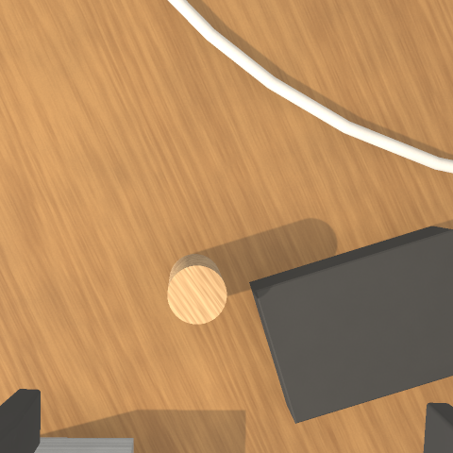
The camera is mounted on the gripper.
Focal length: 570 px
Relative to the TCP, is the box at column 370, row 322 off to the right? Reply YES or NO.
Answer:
YES.
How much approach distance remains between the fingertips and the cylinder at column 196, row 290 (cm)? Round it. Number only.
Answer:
15
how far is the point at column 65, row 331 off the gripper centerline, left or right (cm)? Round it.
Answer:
8 left
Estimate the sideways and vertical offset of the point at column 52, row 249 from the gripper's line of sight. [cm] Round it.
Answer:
9 left, 2 up
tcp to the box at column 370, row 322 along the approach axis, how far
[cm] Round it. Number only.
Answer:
17
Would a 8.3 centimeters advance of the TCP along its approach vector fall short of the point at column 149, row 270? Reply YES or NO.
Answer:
YES.
